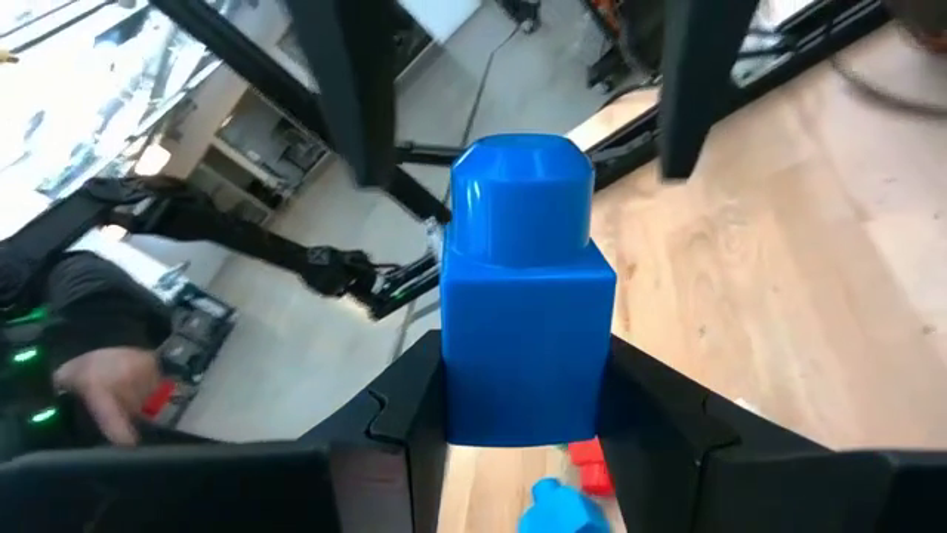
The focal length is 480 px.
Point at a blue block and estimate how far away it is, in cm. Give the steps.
Location: (521, 296)
Endpoints: (440, 290), (614, 290)
Span in the image = 614 - 440 = 174 px
Real span ≈ 3.1 cm
Depth = focal length × real span / span in the image = 480 × 3.1 / 174 = 8.6 cm
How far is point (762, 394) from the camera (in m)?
0.319
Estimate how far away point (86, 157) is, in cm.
419.0
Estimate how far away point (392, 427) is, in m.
0.063
